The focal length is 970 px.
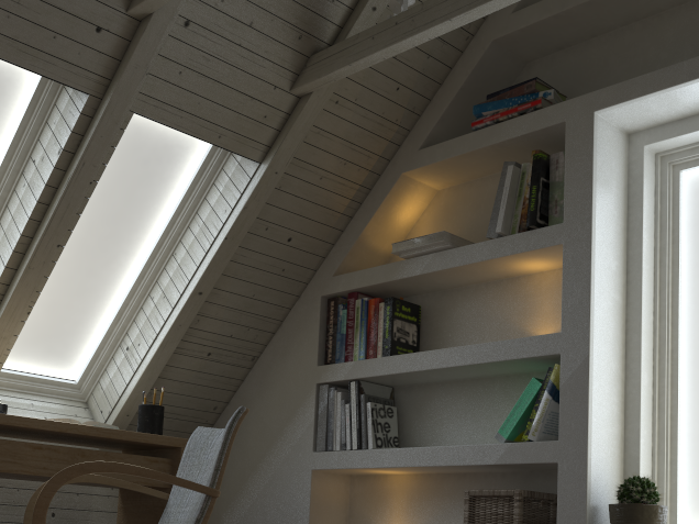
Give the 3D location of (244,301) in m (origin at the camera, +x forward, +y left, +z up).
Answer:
(3.61, 0.39, -0.15)

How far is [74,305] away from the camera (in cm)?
356

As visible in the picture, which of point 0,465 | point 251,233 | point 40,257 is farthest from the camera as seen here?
point 251,233

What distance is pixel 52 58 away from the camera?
2.74 m

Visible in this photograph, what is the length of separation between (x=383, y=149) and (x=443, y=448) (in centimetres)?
109

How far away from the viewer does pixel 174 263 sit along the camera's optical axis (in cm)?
351

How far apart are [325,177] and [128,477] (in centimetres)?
123

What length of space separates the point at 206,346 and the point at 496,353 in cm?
118

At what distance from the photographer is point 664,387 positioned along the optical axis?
291 cm

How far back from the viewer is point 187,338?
3.57 m

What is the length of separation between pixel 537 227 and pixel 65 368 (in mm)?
1876

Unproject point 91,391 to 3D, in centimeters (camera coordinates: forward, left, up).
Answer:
(372, 101, -50)

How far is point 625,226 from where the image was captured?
3040 mm

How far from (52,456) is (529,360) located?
151 cm

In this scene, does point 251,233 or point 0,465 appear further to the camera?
point 251,233

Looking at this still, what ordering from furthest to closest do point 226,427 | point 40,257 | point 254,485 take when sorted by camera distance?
1. point 254,485
2. point 40,257
3. point 226,427

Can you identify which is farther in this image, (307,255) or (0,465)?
(307,255)

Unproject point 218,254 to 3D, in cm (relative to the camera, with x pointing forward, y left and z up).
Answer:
(336, 45, 2)

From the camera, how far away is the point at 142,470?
2.15 m

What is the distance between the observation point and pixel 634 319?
2.94 metres

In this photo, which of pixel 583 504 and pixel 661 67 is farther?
pixel 661 67

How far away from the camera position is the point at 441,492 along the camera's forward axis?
10.8 ft

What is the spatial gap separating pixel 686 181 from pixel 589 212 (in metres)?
0.42
